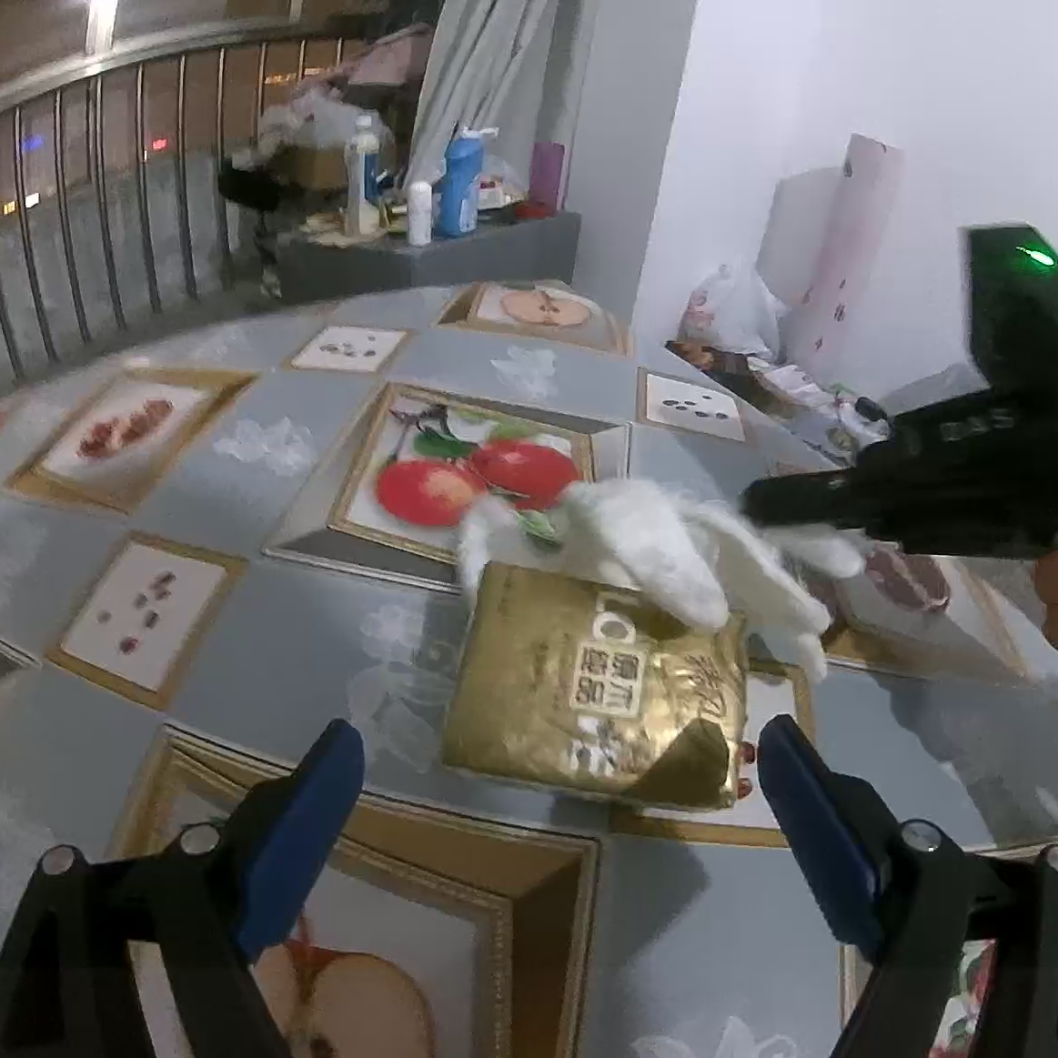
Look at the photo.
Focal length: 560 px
Operator: Is the breadth of the gold foil wrapper at 587,691 smaller than 3 cm?
Robot: nope
Operator: The gold foil wrapper at 587,691 is how far from the camera (centimetres)?
Robot: 12.9 cm from the camera.
